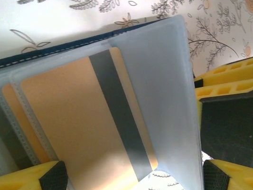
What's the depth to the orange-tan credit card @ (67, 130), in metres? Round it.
About 0.10 m.
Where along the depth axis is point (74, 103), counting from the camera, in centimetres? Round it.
About 10 cm.
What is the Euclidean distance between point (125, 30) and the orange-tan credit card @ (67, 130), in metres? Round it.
About 0.07 m.
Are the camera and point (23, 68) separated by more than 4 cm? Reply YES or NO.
YES.
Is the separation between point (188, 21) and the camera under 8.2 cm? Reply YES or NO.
NO.
